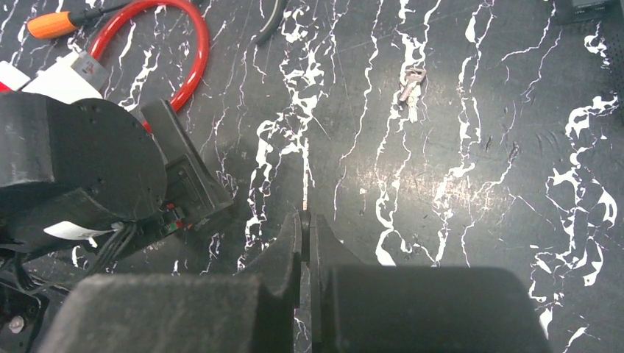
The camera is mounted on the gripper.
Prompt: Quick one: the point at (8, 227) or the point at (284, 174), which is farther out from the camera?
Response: the point at (284, 174)

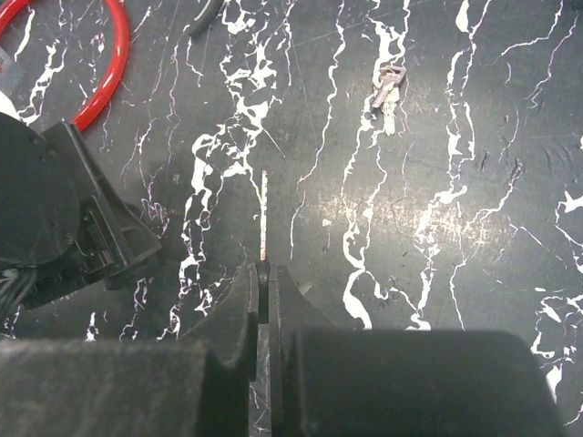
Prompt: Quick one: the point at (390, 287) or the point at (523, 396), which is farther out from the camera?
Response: the point at (390, 287)

